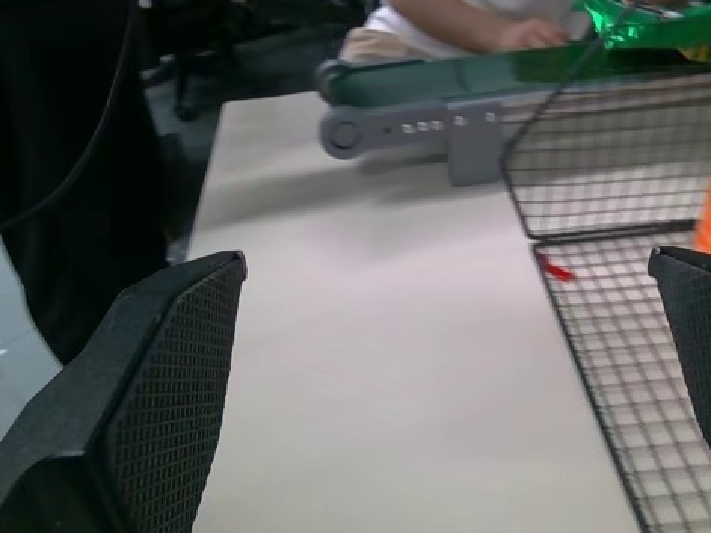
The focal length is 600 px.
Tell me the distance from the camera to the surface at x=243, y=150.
roughly 55.0 cm
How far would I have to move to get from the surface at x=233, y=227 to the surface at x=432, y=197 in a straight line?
roughly 15.1 cm
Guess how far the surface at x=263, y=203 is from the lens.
roughly 47.3 cm
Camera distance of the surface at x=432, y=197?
roughly 44.9 cm
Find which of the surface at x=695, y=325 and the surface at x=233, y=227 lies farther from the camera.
the surface at x=233, y=227
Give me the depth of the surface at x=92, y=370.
roughly 6.7 cm
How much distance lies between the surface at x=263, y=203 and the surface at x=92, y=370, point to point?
roughly 41.3 cm
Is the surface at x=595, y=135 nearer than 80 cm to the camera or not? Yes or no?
yes
